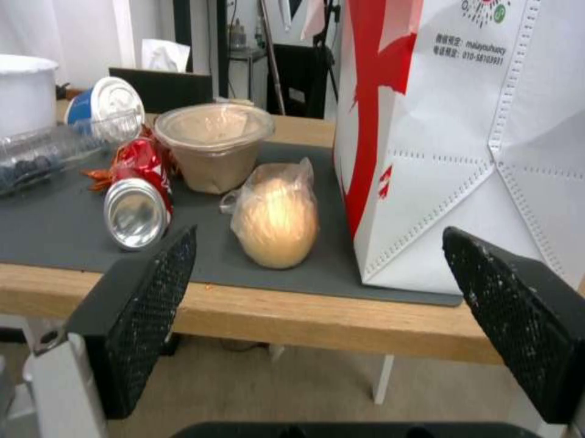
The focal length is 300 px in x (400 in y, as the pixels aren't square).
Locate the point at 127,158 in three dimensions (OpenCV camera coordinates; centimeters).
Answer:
(-21.4, -6.0, 37.2)

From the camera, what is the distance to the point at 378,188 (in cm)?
23.9

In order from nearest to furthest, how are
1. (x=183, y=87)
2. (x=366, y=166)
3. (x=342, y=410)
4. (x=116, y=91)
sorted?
(x=366, y=166) → (x=116, y=91) → (x=183, y=87) → (x=342, y=410)

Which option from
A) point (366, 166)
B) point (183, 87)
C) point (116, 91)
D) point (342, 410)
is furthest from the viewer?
point (342, 410)

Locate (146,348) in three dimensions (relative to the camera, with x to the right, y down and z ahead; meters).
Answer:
(-0.044, 0.028, 0.086)

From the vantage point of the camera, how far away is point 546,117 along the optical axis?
0.220 meters

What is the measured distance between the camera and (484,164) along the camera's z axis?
0.762 feet

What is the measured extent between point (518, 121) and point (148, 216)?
1.097ft

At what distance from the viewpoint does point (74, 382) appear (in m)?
0.064

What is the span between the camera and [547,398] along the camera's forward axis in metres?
0.073

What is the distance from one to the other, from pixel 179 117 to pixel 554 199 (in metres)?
0.453

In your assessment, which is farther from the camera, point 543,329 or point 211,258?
point 211,258

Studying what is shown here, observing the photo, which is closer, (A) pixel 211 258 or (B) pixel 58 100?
(A) pixel 211 258

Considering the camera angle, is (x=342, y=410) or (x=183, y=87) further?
(x=342, y=410)

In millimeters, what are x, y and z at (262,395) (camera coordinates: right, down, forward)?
(-123, 495, 1117)

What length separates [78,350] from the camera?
0.223ft

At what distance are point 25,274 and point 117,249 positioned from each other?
7.7cm

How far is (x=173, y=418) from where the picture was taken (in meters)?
1.041

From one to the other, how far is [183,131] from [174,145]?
0.326 ft

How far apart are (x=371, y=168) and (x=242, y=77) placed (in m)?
1.759

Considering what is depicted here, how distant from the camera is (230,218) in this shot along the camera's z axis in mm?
354

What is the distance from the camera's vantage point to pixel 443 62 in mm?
207

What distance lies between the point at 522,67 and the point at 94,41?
938 mm
